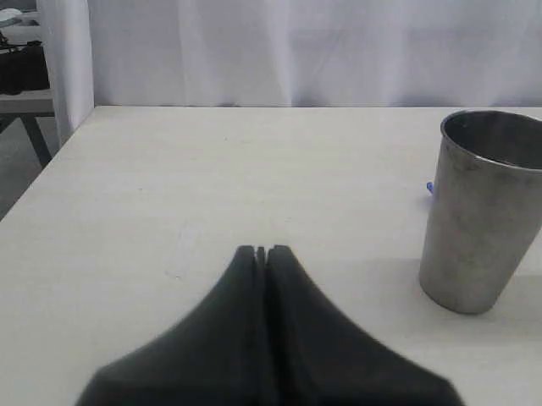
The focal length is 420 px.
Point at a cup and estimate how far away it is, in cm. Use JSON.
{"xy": [484, 212], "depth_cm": 27.3}
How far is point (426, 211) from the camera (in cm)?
44.3
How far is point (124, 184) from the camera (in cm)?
48.9
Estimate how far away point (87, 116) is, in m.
0.65
